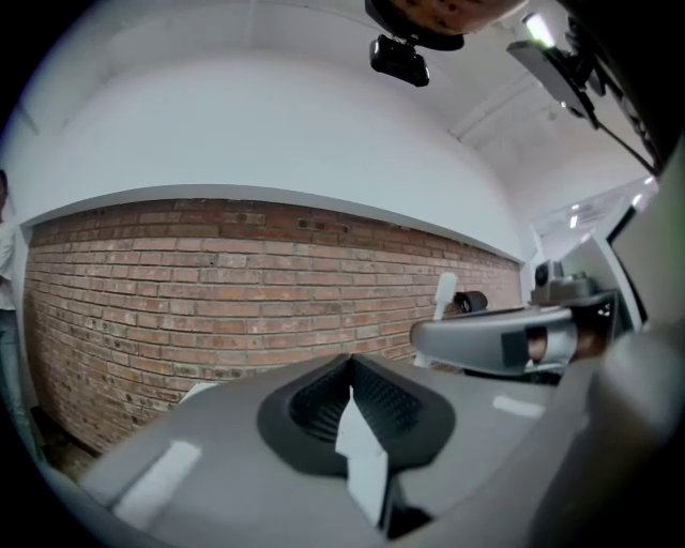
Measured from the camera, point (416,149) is 856 millimeters away.
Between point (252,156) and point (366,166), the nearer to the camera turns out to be point (252,156).
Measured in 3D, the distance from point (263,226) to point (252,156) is 262 millimeters.
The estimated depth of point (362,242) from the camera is 722 millimeters.
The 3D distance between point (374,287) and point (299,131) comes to 761 millimeters.
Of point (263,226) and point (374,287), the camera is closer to point (263,226).
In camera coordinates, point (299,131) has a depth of 538 millimeters.
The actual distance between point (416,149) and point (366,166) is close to 551 millimeters.
